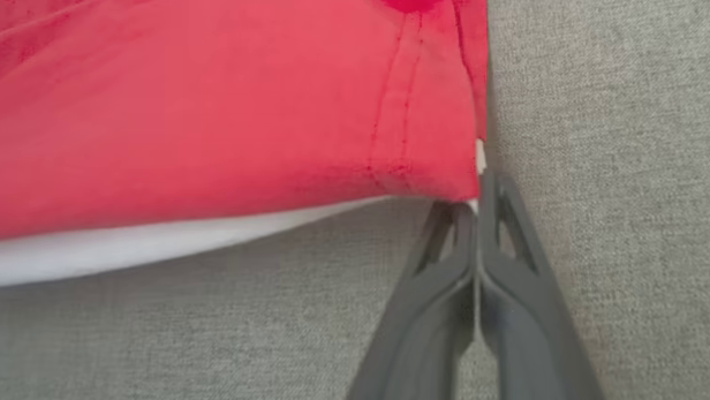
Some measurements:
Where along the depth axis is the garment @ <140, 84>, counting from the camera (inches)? ~8.4 in.
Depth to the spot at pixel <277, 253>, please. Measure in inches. ~6.7 in.
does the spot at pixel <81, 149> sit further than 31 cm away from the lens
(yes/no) No.
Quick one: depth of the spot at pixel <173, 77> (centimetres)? ~20.6 cm.
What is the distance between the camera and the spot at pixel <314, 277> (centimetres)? ~16.0 cm.
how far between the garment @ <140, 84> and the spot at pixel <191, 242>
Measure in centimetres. ~6.7 cm.
